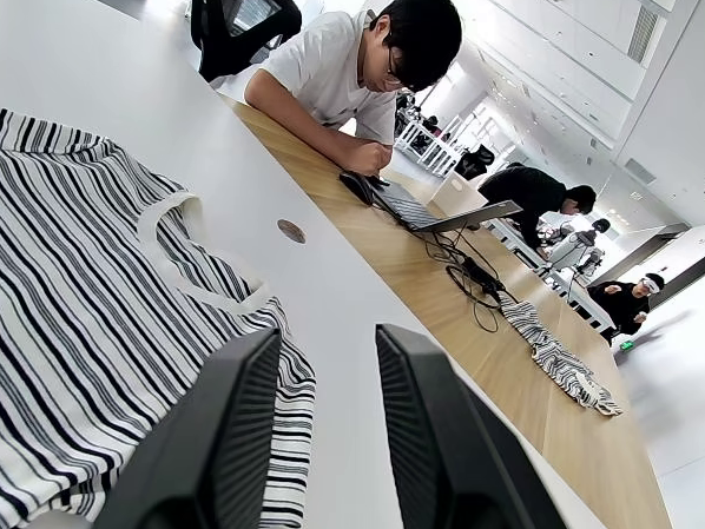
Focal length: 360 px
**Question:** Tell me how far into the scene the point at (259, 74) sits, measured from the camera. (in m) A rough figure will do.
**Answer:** Around 0.80 m

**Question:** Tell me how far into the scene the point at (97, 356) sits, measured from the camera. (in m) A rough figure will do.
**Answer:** Around 0.19 m

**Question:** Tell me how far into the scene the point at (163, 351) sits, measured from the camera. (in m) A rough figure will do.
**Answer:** Around 0.22 m

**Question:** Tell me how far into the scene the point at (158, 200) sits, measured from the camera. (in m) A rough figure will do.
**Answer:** Around 0.33 m

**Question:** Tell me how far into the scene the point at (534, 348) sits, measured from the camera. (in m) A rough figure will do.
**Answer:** Around 0.71 m

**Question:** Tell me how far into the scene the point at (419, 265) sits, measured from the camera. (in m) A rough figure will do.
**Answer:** Around 0.70 m

